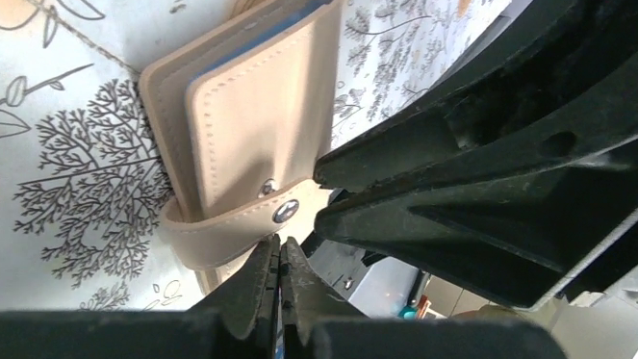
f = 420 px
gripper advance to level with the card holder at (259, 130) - 1.3 centimeters.
